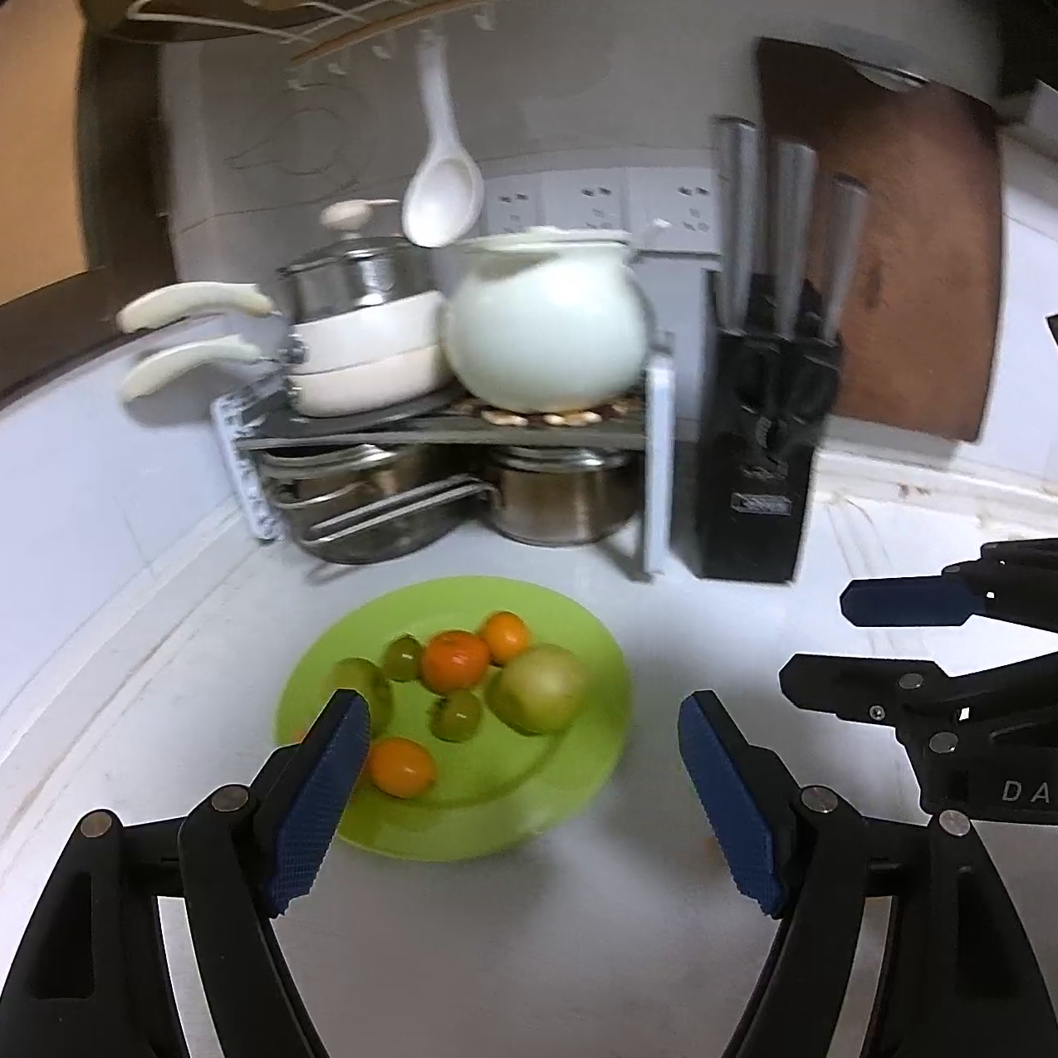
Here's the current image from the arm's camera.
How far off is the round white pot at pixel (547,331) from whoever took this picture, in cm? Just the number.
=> 30.1
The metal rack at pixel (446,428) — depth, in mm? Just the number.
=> 363
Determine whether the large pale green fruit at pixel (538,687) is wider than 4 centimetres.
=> yes
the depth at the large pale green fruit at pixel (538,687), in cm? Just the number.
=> 26.4
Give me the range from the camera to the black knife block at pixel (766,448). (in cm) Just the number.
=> 32.7
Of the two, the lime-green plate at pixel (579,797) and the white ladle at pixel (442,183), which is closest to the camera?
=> lime-green plate
